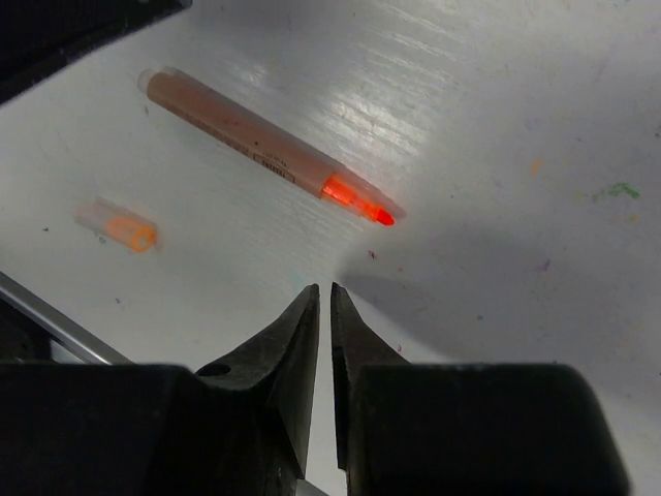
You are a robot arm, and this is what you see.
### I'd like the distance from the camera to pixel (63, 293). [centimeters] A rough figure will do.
25 centimeters

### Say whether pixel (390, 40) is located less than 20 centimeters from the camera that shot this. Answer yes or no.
Yes

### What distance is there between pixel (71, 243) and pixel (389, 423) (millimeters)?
249 millimeters

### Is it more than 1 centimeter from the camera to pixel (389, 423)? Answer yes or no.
Yes

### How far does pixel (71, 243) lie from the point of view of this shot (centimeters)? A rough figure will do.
23 centimeters

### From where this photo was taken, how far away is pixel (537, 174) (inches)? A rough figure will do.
5 inches

